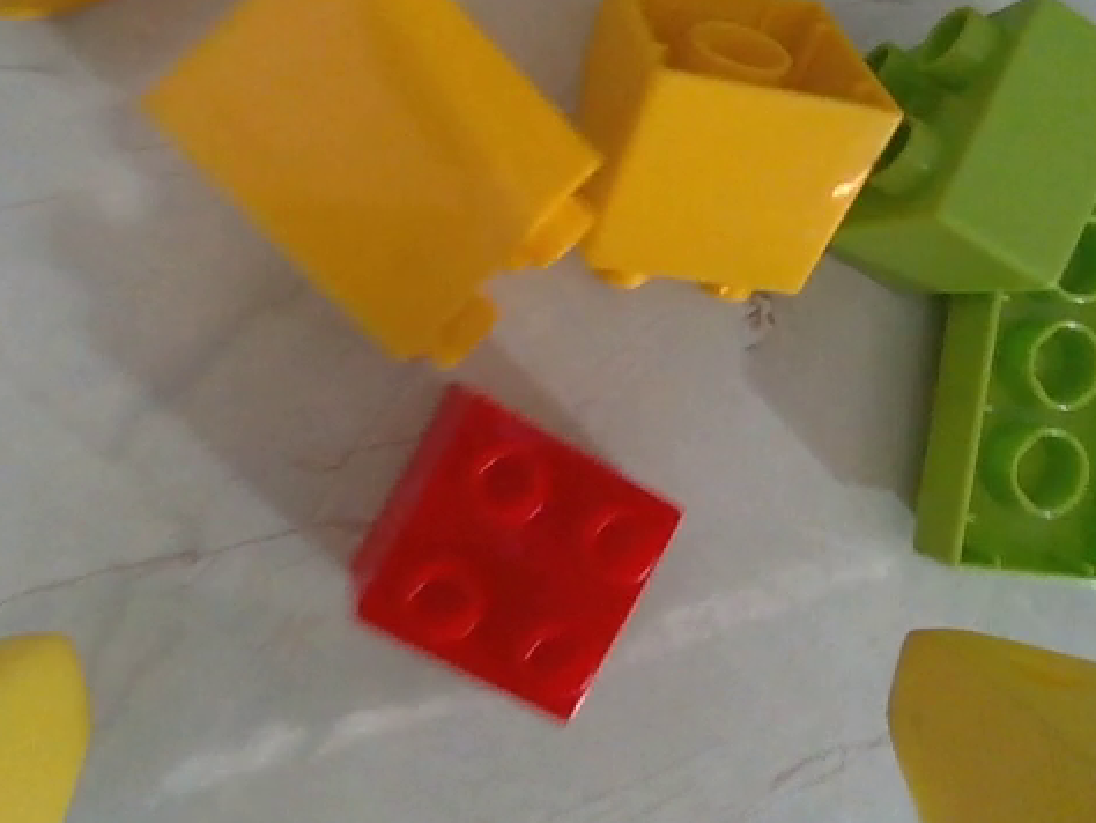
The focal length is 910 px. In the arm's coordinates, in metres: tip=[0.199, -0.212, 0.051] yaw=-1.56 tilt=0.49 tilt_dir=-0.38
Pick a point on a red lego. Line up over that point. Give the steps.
Red lego: pixel (509, 553)
Going straight down, the gripper lands at: (459, 633)
Offset right in the picture ≈ 0.006 m
Offset up in the picture ≈ 0.009 m
Picture right, in the arm's axes = (cos(yaw), sin(yaw)) = (cos(-1.56), sin(-1.56)) = (0.011, -1.000)
Picture up, in the arm's axes = (-sin(yaw), cos(yaw)) = (1.000, 0.011)
Move = offset right × picture right + offset up × picture up = 0.006 × (0.011, -1.000) + 0.009 × (1.000, 0.011) = (0.009, -0.006) m
New position = tip + move = (0.199, -0.212) + (0.009, -0.006) = (0.208, -0.218) m
Length of the move = √(0.009² + (-0.006)²) = 0.011 m
Lined up before the move (within 0.02 m)? 0.011 < 0.02, so yes
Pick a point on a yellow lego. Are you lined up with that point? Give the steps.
Yellow lego: pixel (736, 116)
Going straight down, the gripper lands at: (459, 633)
Offset right in the picture ≈ 0.031 m
Offset up in the picture ≈ 0.061 m
Picture right, in the arm's axes = (cos(yaw), sin(yaw)) = (cos(-1.56), sin(-1.56)) = (0.011, -1.000)
Picture up, in the arm's axes = (-sin(yaw), cos(yaw)) = (1.000, 0.011)
Move = offset right × picture right + offset up × picture up = 0.031 × (0.011, -1.000) + 0.061 × (1.000, 0.011) = (0.061, -0.030) m
New position = tip + move = (0.199, -0.212) + (0.061, -0.030) = (0.260, -0.242) m
Length of the move = √(0.061² + (-0.030)²) = 0.068 m
Lined up (within 0.02 m)? 0.068 ≥ 0.02, so no
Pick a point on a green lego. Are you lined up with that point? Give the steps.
Green lego: pixel (1043, 426)
Going straight down, the gripper lands at: (459, 633)
Offset right in the picture ≈ 0.090 m
Offset up in the picture ≈ 0.022 m
Picture right, in the arm's axes = (cos(yaw), sin(yaw)) = (cos(-1.56), sin(-1.56)) = (0.011, -1.000)
Picture up, in the arm's axes = (-sin(yaw), cos(yaw)) = (1.000, 0.011)
Move = offset right × picture right + offset up × picture up = 0.090 × (0.011, -1.000) + 0.022 × (1.000, 0.011) = (0.023, -0.090) m
New position = tip + move = (0.199, -0.212) + (0.023, -0.090) = (0.222, -0.302) m
Length of the move = √(0.023² + (-0.090)²) = 0.093 m
Lined up (within 0.02 m)? 0.093 ≥ 0.02, so no
